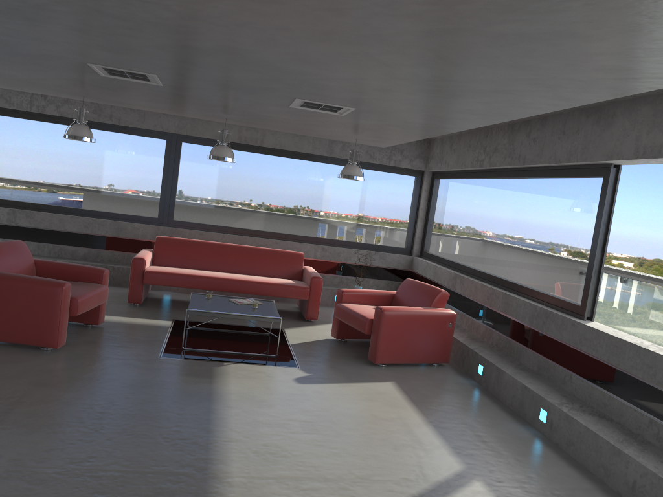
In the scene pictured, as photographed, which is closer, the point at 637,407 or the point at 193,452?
the point at 193,452

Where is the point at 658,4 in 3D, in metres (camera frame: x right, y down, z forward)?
(1.17, -0.87, 2.05)

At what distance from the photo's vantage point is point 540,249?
21.2 feet

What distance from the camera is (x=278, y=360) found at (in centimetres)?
616

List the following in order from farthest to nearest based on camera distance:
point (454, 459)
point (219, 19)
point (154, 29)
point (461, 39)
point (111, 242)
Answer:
point (111, 242) > point (454, 459) > point (154, 29) > point (219, 19) > point (461, 39)

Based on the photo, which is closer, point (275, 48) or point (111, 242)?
point (275, 48)

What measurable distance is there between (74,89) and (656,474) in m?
6.82

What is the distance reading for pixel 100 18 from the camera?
3.30m

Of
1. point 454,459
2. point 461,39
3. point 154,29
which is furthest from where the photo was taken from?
point 454,459

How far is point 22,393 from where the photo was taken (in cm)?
440

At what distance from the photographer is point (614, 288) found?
8.50 m

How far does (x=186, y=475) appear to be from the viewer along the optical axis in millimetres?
3515

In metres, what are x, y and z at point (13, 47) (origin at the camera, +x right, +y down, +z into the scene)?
(-2.54, -1.61, 4.59)

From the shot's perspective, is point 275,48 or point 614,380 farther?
point 614,380

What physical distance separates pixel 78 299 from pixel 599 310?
7.31 meters

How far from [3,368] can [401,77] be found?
4019 mm

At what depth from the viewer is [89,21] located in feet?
11.2

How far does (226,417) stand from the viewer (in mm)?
4474

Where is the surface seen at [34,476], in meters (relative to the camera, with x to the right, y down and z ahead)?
(-1.70, 1.30, 3.28)

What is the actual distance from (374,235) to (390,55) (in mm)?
6825

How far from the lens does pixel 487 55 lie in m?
2.99

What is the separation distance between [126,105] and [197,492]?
5.86m

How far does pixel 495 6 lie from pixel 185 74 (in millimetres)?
3132
